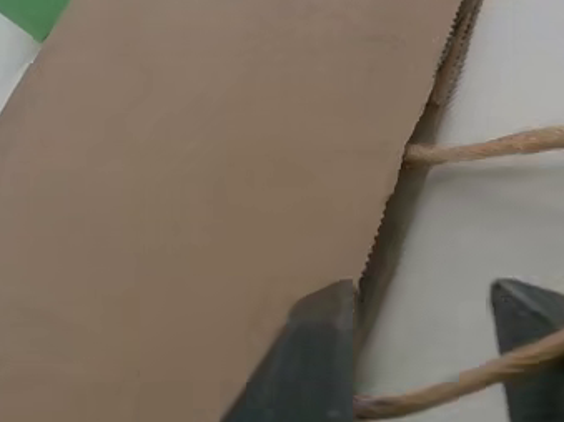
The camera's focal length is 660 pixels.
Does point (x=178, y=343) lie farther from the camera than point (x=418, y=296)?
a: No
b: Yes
b: Yes
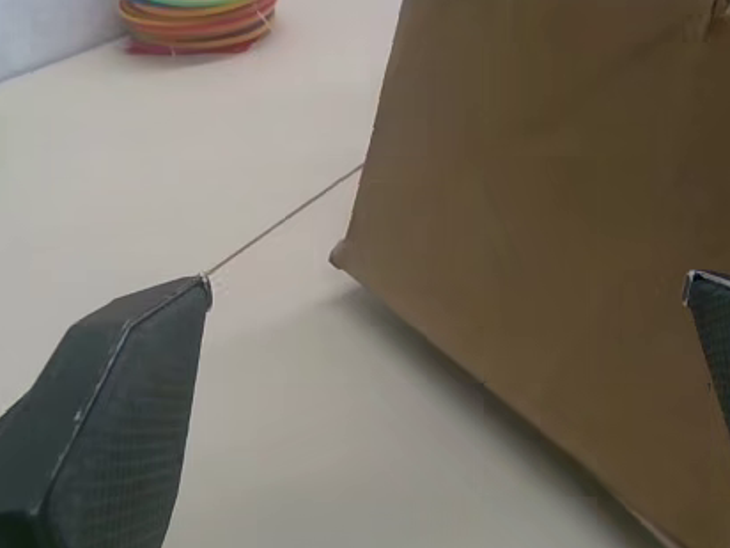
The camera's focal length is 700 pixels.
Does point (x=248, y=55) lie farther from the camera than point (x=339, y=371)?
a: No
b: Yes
b: Yes
